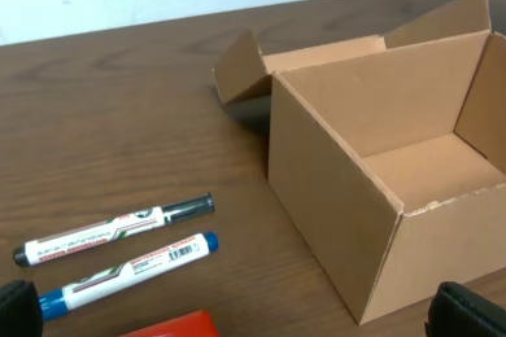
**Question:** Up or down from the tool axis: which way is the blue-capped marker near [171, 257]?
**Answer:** Down

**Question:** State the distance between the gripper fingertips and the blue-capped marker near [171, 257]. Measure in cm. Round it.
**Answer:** About 18 centimetres

